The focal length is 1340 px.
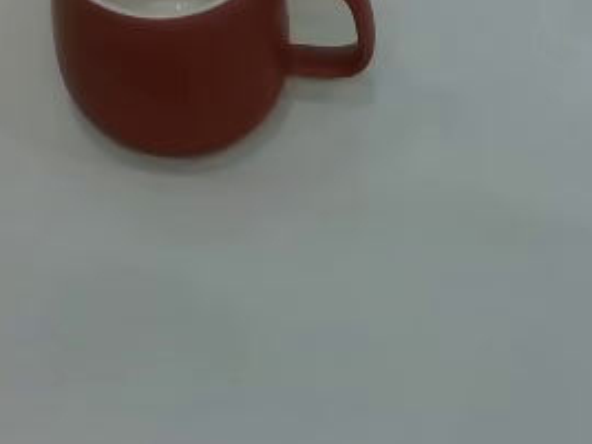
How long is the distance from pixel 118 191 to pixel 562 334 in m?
0.188

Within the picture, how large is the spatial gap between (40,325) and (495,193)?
0.191m

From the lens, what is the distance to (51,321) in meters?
0.521

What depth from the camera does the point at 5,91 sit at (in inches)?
22.73

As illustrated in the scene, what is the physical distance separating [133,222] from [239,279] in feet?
0.165

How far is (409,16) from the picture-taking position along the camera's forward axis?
603 mm

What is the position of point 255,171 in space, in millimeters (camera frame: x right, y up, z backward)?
(-17, 21, -559)

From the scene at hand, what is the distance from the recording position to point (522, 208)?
55.1 cm

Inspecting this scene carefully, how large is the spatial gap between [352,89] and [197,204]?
0.287 ft

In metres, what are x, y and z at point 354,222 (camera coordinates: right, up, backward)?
(0.024, 0.000, -0.547)

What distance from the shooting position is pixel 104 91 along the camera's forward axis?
1.739 feet

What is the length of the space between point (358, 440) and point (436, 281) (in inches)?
2.98

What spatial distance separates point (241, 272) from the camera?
20.99 inches

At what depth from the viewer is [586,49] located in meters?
0.596

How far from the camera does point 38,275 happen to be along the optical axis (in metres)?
0.531

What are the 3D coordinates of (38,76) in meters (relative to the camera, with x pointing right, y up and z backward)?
(-0.109, 0.062, -0.582)

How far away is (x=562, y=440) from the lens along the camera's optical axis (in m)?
0.497
